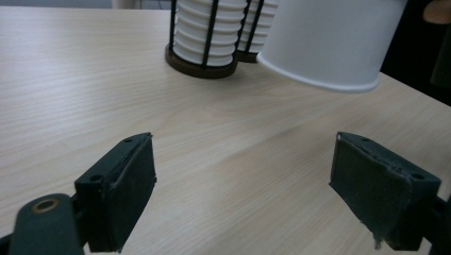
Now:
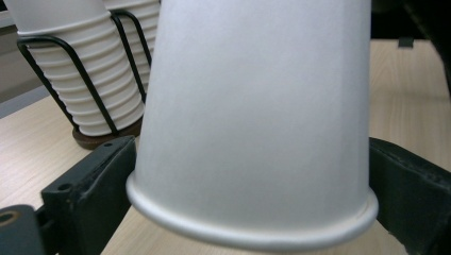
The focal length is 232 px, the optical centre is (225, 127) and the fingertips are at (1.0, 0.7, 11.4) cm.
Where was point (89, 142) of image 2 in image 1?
[179, 63]
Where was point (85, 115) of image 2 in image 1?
[190, 39]
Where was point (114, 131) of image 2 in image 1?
[203, 64]
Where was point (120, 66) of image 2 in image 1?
[239, 14]
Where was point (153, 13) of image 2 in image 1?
out of view
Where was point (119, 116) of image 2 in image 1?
[215, 54]
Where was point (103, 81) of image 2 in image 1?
[223, 18]
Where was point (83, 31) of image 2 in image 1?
out of view
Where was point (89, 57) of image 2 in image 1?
out of view
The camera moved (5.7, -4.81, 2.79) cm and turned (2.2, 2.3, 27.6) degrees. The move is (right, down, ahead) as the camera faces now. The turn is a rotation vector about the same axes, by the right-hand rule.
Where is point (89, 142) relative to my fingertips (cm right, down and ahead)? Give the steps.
In image 1: (179, 63)
Lens distortion: small
With the camera's turn undone = (179, 63) rotated by (-2.2, -2.3, -27.6) degrees = (147, 102)
Parallax in x = 147 − 89 = 58 px
Pixels from centre = 147 − 225 = -78 px
Depth = (focal length × move right − pixels from centre × move ahead) ÷ parallax = (232 × 5.7 − (-78) × 2.79) ÷ 58 = (1322.4 − (-217.62)) ÷ 58 = 1540.02 ÷ 58 = 26.6 cm
Right of the camera = (x − centre x) × depth ÷ focal length = (89 − 225) × 26.6 ÷ 232 = -15.6 cm
Down from the camera = (y − centre y) × depth ÷ focal length = (142 − 127) × 26.6 ÷ 232 = 1.7 cm
Offset = (right, down, depth) − fingertips = (-15.6, 1.7, 26.6) − (1.0, 0.7, 11.4) = (-16.6, 1.0, 15.2) cm
Would closing now pinch that exact spot? no
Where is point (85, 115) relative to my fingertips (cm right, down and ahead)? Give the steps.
In image 1: (190, 39)
Lens distortion: small
With the camera's turn undone = (190, 39) rotated by (-2.2, -2.3, -27.6) degrees = (146, 76)
Parallax in x = 146 − 85 = 61 px
Pixels from centre = 146 − 225 = -79 px
Depth = (focal length × move right − pixels from centre × move ahead) ÷ parallax = (232 × 5.7 − (-79) × 2.79) ÷ 61 = (1322.4 − (-220.41)) ÷ 61 = 1542.81 ÷ 61 = 25.3 cm
Right of the camera ≈ -15.5 cm
Down from the camera ≈ -1.4 cm
Offset = (right, down, depth) − fingertips = (-15.5, -1.4, 25.3) − (1.0, 0.7, 11.4) = (-16.5, -2.1, 13.9) cm
Would closing now pinch that exact spot? no
